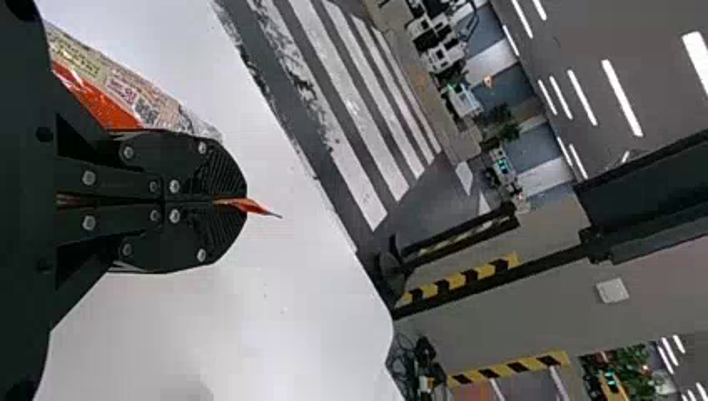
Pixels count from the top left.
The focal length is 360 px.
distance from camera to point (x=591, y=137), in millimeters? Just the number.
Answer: 8366
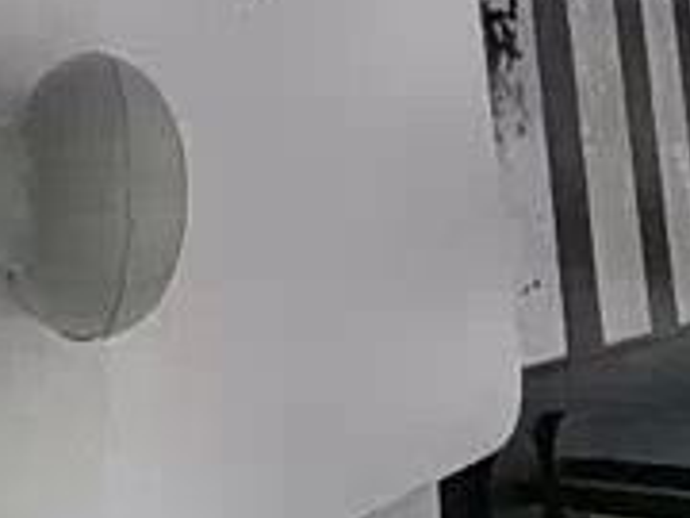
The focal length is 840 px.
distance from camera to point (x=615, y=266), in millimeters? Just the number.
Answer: 3184
